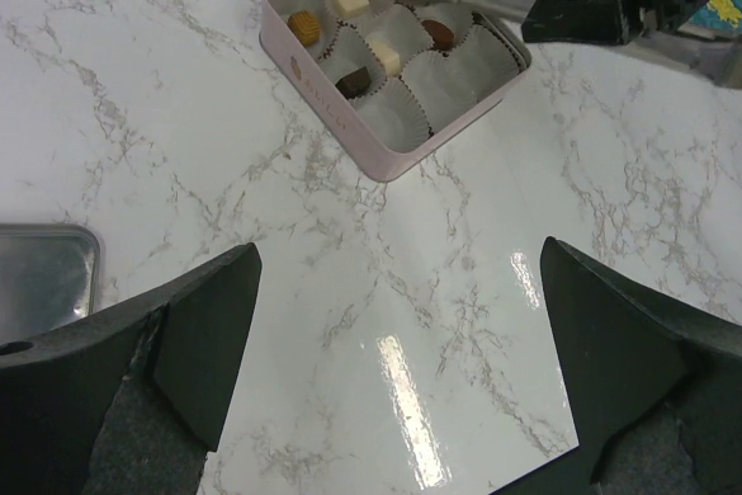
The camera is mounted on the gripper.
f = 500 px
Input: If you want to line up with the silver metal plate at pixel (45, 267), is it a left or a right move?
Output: It's left for the silver metal plate at pixel (45, 267).
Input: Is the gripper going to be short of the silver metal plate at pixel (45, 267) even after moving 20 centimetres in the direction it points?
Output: No.
